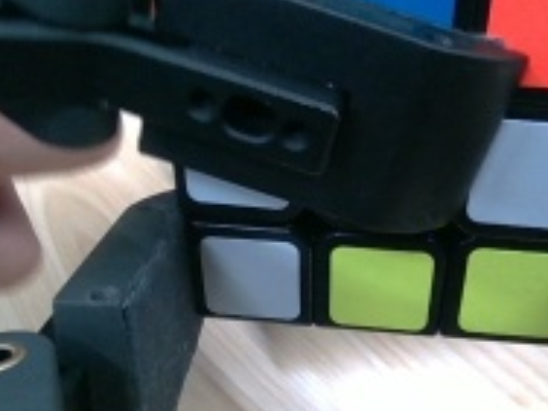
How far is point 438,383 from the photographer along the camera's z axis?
0.646ft

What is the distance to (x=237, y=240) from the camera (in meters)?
0.090

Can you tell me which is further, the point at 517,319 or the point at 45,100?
the point at 517,319

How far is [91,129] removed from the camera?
0.233ft

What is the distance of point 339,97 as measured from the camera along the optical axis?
0.064m

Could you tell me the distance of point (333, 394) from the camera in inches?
7.89

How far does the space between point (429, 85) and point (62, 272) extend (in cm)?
22.4

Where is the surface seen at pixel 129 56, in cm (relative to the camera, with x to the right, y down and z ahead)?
(-1.4, -1.5, 6.4)

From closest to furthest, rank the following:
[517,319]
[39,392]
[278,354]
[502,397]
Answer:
[39,392] < [517,319] < [502,397] < [278,354]

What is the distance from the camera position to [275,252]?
0.295 feet

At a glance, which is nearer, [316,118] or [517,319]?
[316,118]

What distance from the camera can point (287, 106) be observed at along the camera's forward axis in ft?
0.206

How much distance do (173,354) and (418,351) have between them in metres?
0.138

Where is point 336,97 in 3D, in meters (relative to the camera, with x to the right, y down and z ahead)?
(0.006, -0.011, 0.064)

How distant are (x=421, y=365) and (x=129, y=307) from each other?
0.152 m

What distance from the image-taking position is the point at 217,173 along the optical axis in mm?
73

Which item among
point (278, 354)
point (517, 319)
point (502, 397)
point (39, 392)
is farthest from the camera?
point (278, 354)

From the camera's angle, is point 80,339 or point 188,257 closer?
point 80,339

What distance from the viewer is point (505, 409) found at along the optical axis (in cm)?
18.7

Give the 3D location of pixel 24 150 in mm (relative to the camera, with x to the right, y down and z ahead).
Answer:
(-51, -12, 135)

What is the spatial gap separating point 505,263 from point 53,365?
0.057 metres

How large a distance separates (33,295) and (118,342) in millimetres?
198
